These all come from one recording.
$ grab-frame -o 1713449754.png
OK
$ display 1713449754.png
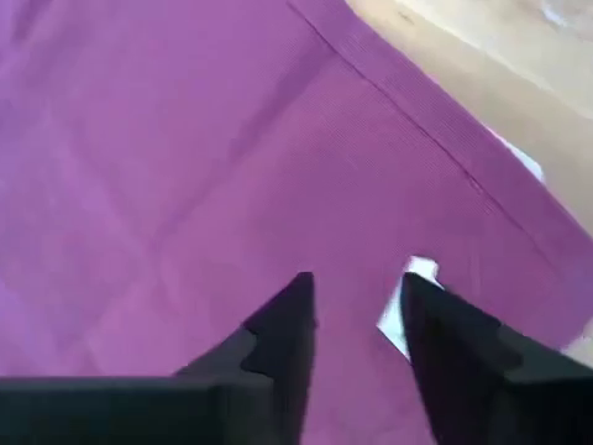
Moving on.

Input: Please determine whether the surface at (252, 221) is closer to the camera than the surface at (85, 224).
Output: yes
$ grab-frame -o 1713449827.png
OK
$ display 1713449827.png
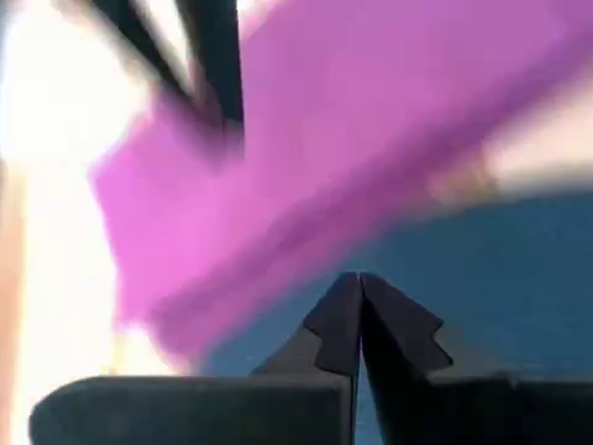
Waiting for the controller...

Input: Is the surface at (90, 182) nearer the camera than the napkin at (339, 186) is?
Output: no
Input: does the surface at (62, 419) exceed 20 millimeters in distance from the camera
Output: yes
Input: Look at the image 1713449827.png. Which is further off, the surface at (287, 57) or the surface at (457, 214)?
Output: surface at (287, 57)
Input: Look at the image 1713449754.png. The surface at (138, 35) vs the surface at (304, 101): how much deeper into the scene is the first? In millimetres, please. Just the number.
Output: 23
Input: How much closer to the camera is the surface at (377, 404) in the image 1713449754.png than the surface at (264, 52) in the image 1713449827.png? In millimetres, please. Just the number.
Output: 48
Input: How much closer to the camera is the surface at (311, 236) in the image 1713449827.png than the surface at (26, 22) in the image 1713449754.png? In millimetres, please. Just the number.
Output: 28
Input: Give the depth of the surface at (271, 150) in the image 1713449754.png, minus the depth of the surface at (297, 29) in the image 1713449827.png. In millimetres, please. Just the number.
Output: -30
